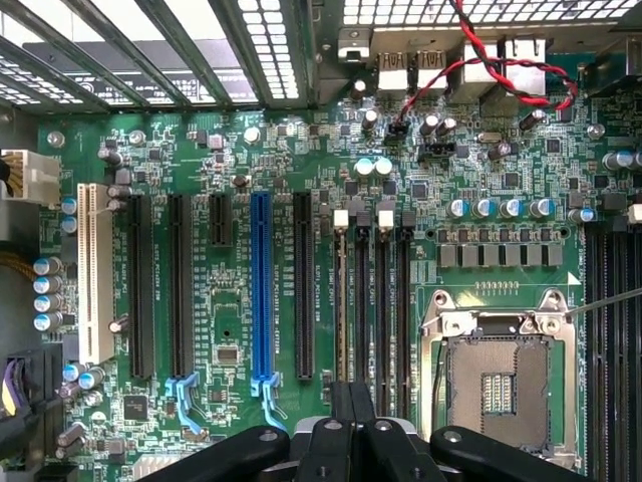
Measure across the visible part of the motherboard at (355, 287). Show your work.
True size ≈ 28.6 cm
Endpoints: (41, 293), (619, 282)
Apparent size = √((619 - 41)² + (293 - 282)²) = 578 px
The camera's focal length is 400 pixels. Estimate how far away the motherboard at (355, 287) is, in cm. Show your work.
Depth = focal length · true size / apparent size = 400 · 28.6 / 578 = 19.8 cm
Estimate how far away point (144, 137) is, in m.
0.200
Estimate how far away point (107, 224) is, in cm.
19.4
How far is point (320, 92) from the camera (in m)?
0.198
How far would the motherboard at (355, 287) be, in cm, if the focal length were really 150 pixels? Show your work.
Depth = focal length · true size / apparent size = 150 · 28.6 / 578 = 7.4 cm
